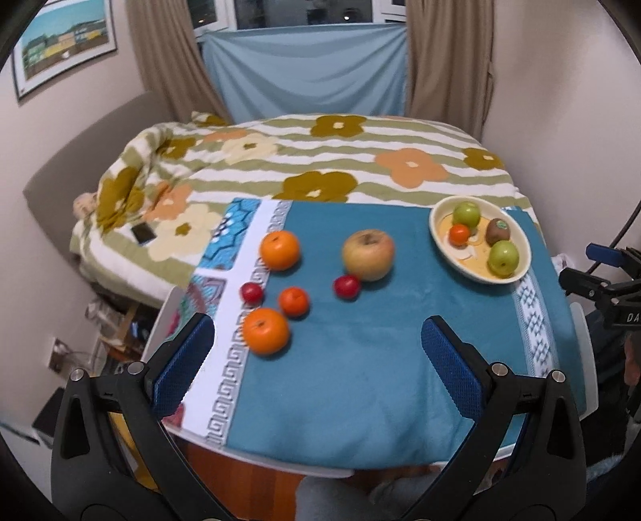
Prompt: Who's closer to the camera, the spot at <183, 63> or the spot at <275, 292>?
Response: spot at <275, 292>

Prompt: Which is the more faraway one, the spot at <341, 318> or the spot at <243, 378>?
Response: spot at <341, 318>

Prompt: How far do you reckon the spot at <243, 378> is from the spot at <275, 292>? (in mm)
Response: 132

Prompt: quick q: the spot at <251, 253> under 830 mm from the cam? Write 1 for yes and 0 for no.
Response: 1

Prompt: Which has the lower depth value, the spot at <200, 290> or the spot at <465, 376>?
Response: spot at <465, 376>

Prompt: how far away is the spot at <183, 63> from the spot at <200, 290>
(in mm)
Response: 1609

